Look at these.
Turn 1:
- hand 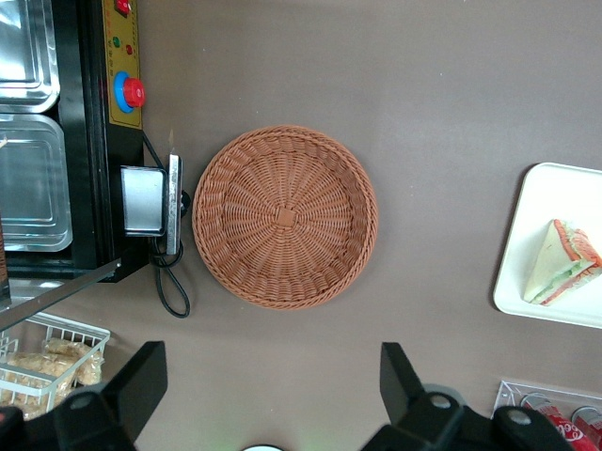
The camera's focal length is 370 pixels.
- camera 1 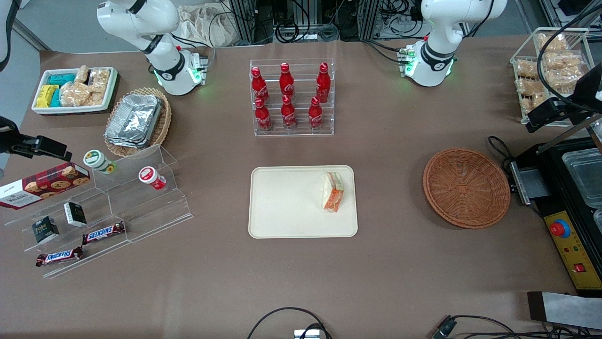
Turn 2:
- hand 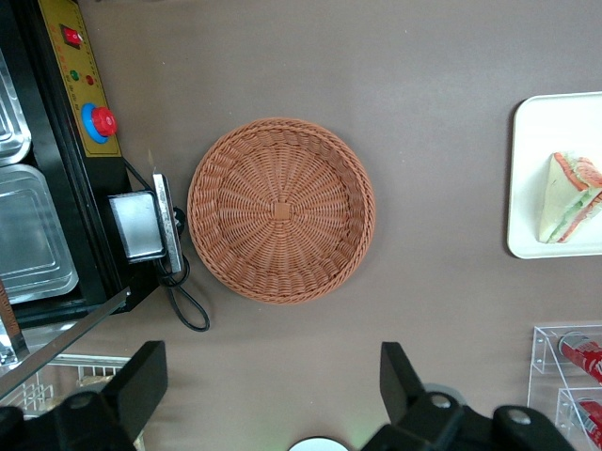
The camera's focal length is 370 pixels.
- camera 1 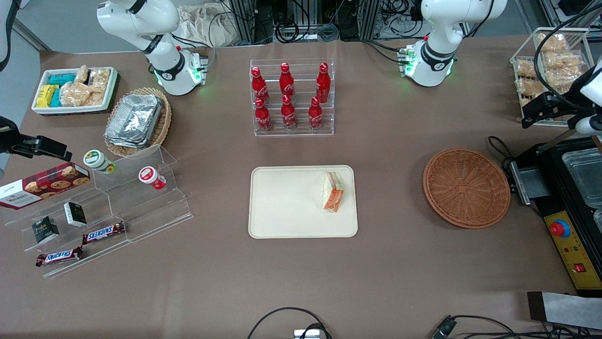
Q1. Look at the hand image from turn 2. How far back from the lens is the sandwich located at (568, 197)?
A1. around 0.532 meters

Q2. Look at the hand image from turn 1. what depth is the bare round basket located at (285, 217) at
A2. around 0.610 meters

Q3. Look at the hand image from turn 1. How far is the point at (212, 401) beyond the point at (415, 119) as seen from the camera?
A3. around 0.107 meters

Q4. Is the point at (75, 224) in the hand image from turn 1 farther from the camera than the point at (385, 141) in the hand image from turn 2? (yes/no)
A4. no

